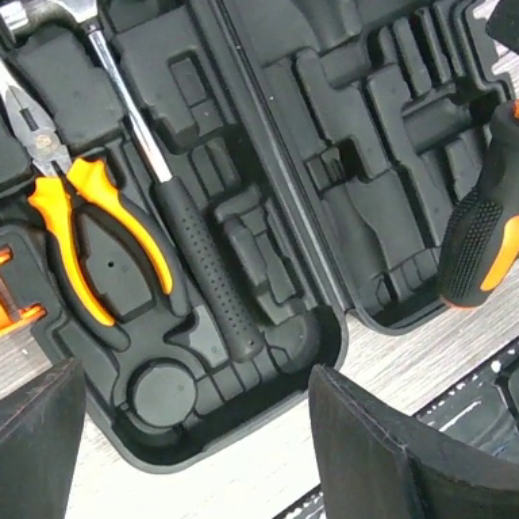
<question>Which of the screwdriver at (492, 223) or the hammer at (18, 19) has the larger y coordinate if y increases upward in the image?</question>
<answer>the hammer</answer>
<question>From the camera's view, would pushing the pliers at (69, 181) on its left side make it slide toward the screwdriver at (492, 223)?</question>
<answer>yes</answer>
<question>If this photo were rotated 90 degrees clockwise, would the screwdriver at (492, 223) end up above or below the pliers at (69, 181)?</question>
<answer>below</answer>
